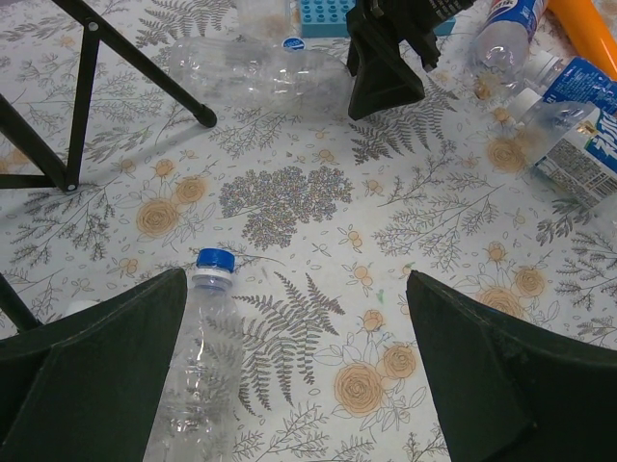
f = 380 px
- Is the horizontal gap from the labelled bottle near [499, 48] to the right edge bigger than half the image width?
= no
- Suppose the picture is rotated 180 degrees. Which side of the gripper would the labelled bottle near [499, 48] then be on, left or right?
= left
